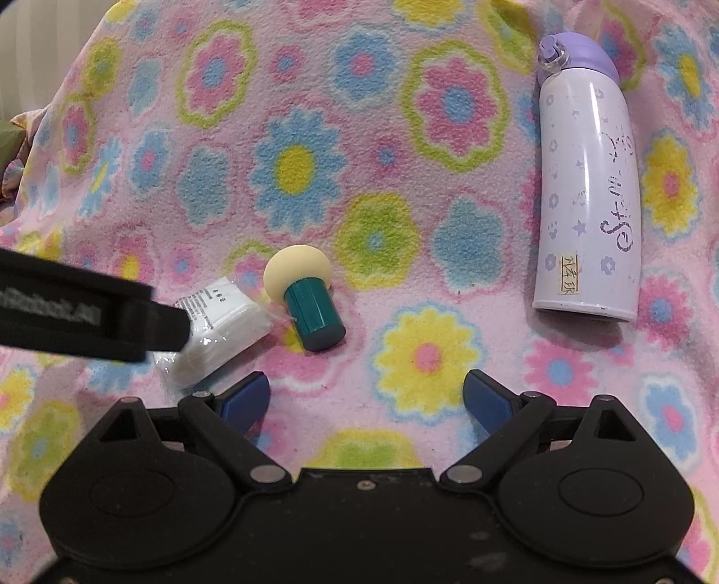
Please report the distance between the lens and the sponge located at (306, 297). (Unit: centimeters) Roughly 16.5 centimeters.
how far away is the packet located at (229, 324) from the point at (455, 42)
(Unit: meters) Looks like 0.205 meters.
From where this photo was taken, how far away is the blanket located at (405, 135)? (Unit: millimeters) About 177 millimeters from the camera.
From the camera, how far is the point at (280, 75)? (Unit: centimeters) Its depth is about 17.3 centimeters.
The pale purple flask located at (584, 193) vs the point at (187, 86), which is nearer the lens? The pale purple flask located at (584, 193) is closer.
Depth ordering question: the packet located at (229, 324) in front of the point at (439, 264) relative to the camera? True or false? True
